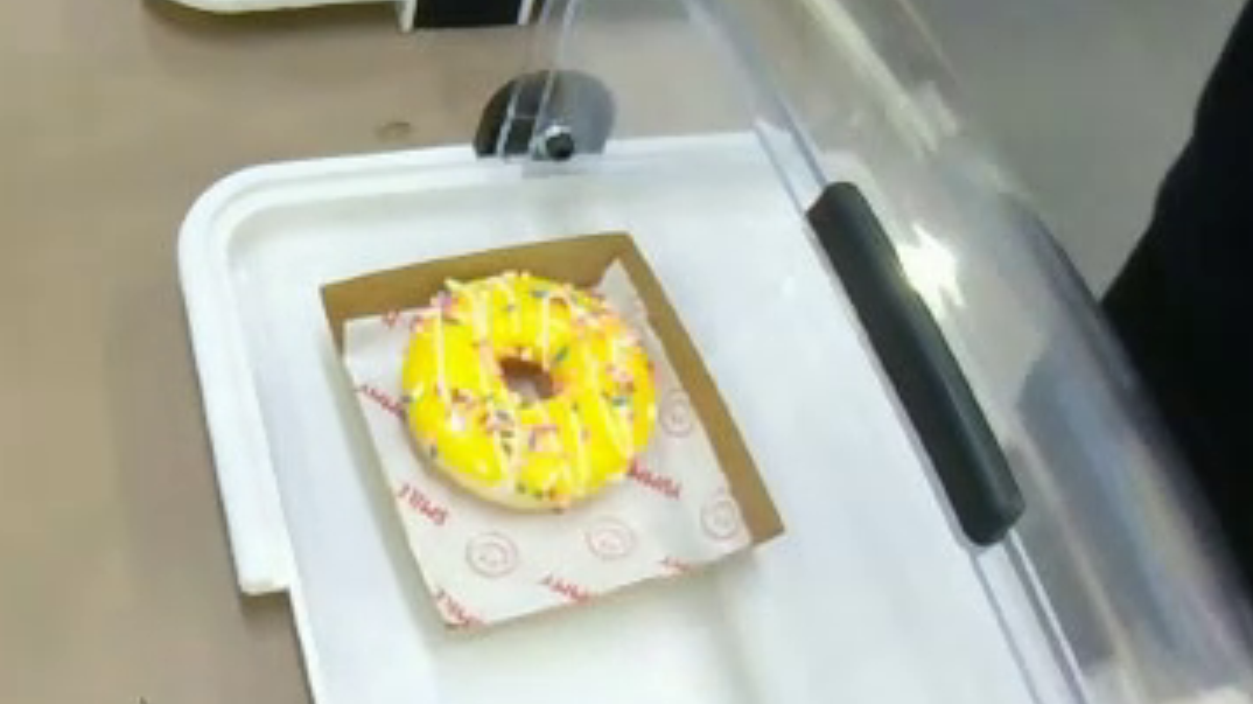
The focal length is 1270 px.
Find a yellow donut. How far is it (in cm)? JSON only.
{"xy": [530, 450], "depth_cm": 43.8}
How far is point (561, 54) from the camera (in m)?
0.47
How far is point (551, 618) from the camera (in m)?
0.43
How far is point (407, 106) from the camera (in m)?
0.56
